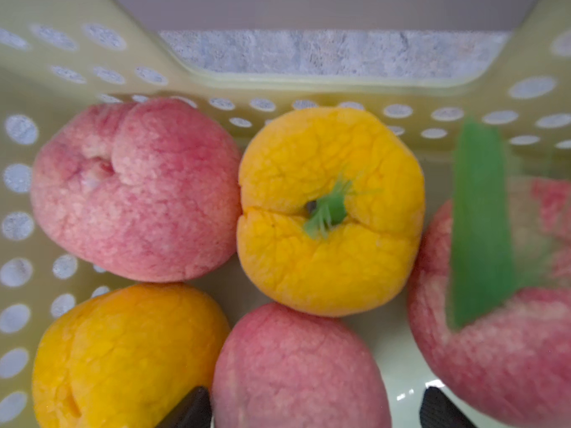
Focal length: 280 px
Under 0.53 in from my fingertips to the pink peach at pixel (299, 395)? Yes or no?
no
